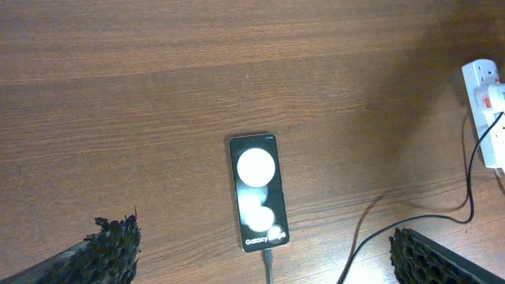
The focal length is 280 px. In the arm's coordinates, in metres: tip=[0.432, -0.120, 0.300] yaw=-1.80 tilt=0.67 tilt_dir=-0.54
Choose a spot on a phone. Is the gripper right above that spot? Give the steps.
Phone: at (254, 148)
Spot straight below the gripper: (218, 203)
Offset right in the image: about 0.049 m
Offset up in the image: about 0.080 m
Image right, in the arm's axes = (cos(yaw), sin(yaw)) = (cos(-1.80), sin(-1.80)) = (-0.227, -0.974)
Image up, in the arm's axes = (-sin(yaw), cos(yaw)) = (0.974, -0.227)
Move = offset right * image right + offset up * image up = 0.049 * (-0.227, -0.974) + 0.080 * (0.974, -0.227) = (0.067, -0.066) m
Goal = tip + move = (0.432, -0.120) + (0.067, -0.066) = (0.499, -0.186) m
Length of the move = sqrt(0.067^2 + (-0.066)^2) = 0.094 m
Lined up (within 0.02 m)? 0.094 >= 0.02, so no
